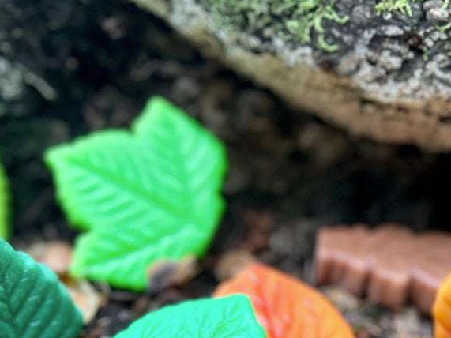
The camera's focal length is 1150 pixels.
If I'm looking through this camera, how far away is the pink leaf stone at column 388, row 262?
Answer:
447 mm
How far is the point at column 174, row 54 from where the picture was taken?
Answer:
465 mm
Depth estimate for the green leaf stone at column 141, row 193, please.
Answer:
435 mm
